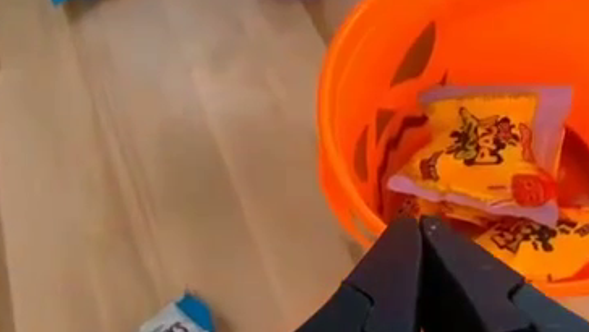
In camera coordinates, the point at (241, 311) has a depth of 11.2 inches.
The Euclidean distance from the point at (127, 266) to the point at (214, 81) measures 5.0 inches.
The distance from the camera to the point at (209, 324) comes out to 10.6 inches.
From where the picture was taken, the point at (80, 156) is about 13.9 inches away.
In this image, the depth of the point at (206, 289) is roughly 11.6 inches.
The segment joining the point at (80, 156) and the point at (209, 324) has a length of 5.9 inches.
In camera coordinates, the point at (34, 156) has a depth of 14.2 inches.
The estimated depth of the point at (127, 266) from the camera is 12.2 inches.
